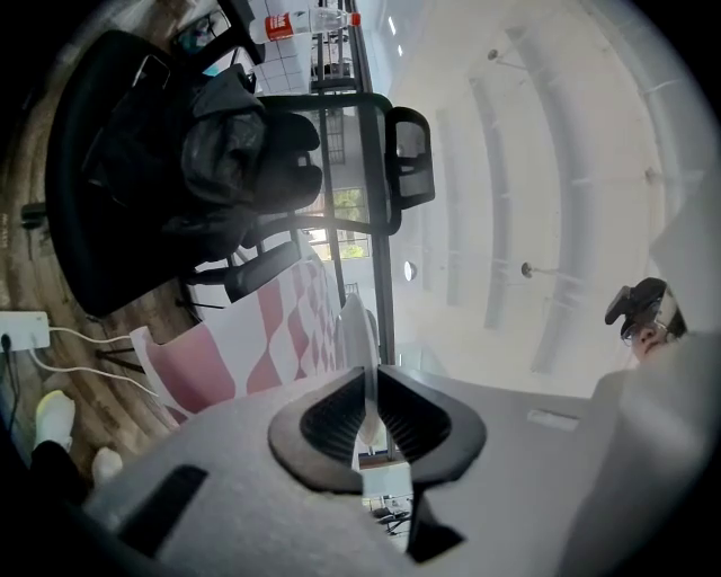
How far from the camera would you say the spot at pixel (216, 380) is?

Its depth is about 10 cm.

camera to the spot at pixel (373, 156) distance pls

About 50 cm from the camera.

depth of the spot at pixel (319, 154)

Looks like 46 cm.

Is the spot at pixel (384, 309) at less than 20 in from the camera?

No.

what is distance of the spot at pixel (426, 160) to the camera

I'd say 54 cm.

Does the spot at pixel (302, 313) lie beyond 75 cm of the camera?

No.

